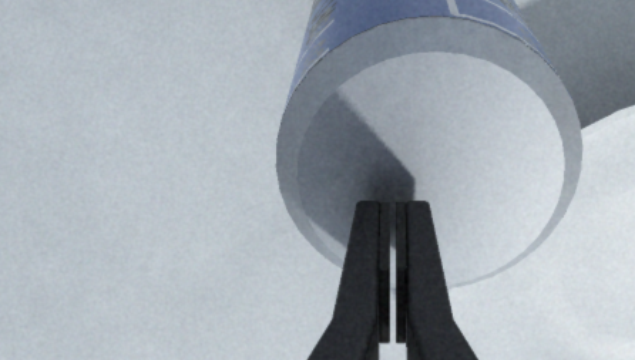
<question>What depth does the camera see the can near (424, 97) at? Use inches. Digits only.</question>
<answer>4.5</answer>
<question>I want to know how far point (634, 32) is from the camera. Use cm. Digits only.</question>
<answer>24.0</answer>
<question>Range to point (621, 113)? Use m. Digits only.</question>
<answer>0.212</answer>
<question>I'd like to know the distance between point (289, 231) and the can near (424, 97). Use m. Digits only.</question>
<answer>0.180</answer>
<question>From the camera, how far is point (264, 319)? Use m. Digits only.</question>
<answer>0.312</answer>
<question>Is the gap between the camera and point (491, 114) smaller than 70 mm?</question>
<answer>no</answer>
